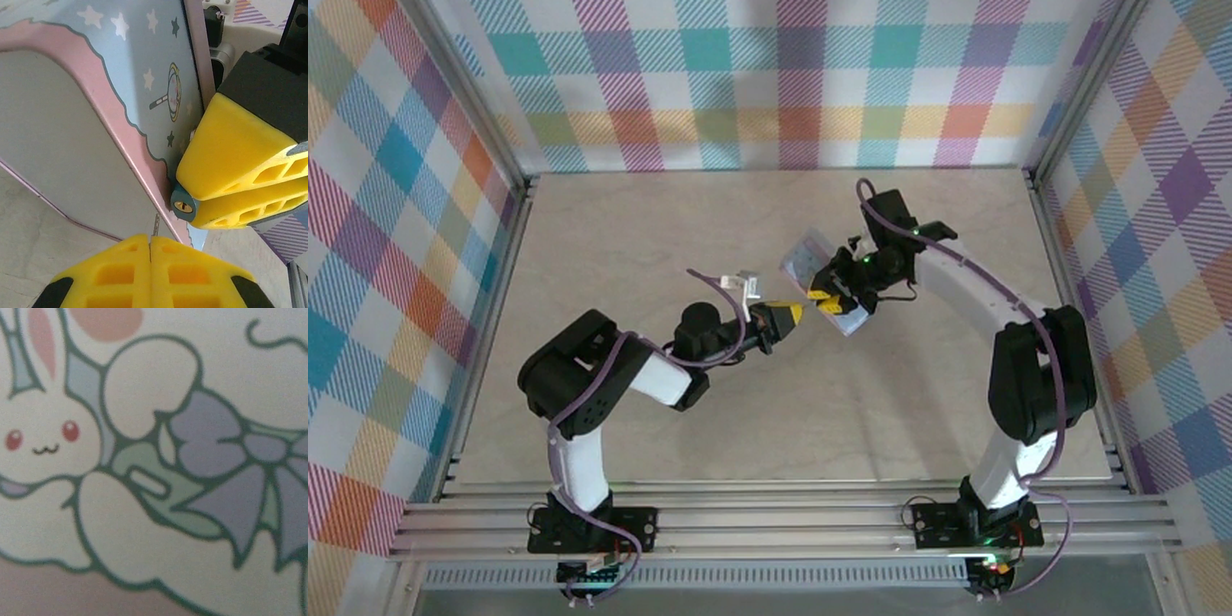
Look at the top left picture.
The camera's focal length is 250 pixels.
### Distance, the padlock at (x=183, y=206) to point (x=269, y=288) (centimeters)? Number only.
42.0

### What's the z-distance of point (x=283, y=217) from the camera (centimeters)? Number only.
62.1

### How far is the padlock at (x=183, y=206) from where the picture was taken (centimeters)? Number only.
10.8

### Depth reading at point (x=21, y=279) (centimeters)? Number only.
17.2

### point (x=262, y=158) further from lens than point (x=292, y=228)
no

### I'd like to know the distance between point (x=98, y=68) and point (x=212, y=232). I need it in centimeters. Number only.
40.6

